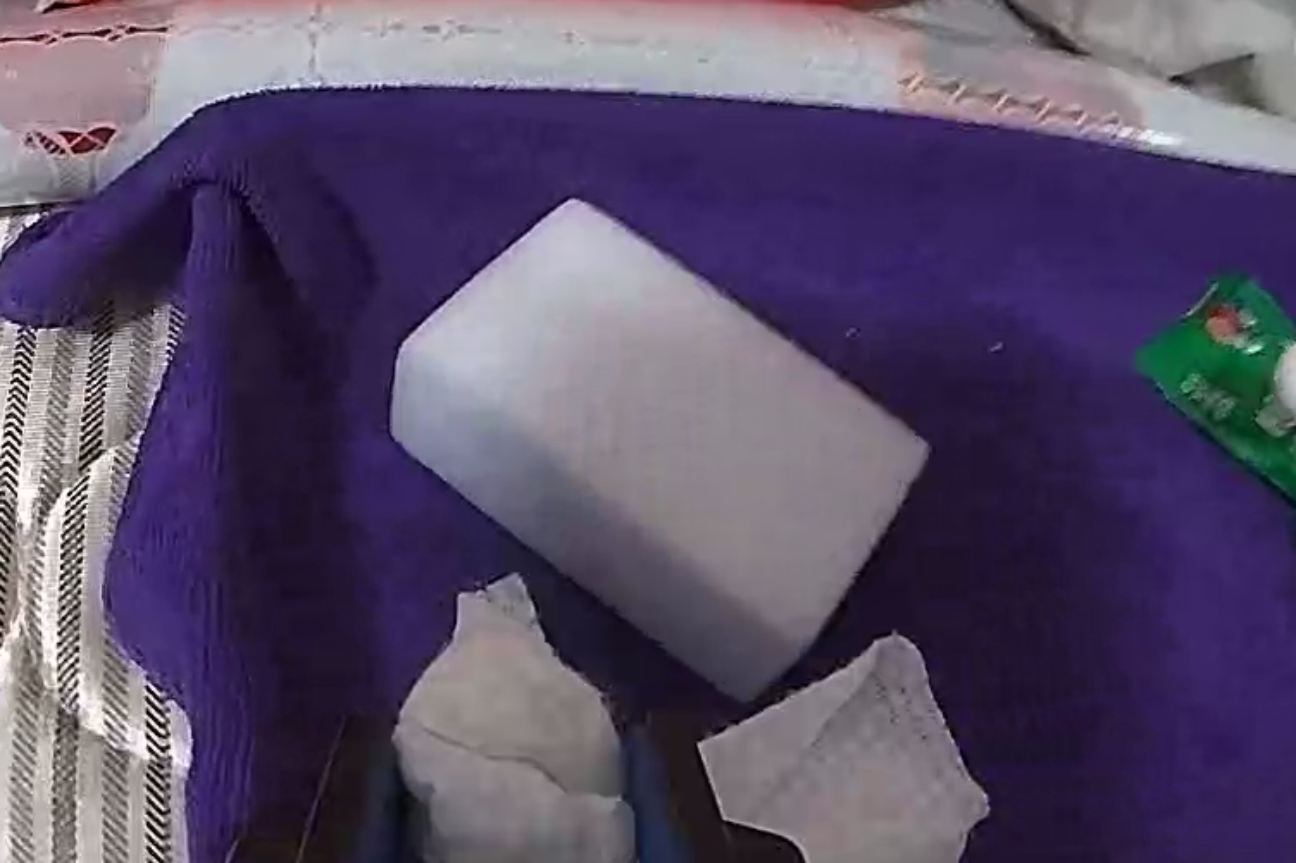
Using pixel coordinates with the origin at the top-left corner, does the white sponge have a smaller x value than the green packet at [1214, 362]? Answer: yes
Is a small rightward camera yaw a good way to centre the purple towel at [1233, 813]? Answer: yes
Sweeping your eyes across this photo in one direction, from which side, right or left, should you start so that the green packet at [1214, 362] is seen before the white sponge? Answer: right
